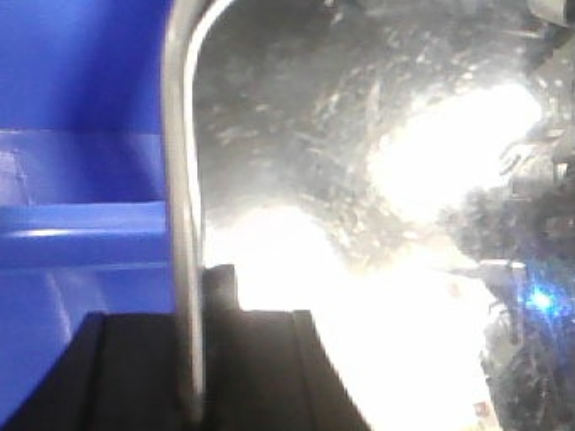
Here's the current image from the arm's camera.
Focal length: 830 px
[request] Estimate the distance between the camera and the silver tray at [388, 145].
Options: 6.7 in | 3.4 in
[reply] 6.7 in
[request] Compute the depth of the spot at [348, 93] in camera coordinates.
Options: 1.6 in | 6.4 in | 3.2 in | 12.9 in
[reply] 6.4 in
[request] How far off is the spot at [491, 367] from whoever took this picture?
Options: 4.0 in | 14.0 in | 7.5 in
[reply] 7.5 in
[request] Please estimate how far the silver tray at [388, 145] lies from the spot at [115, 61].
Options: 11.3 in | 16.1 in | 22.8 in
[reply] 16.1 in
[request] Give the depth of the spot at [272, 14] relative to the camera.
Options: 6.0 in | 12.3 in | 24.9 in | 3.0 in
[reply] 6.0 in
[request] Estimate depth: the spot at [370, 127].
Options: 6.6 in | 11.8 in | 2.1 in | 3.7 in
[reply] 6.6 in
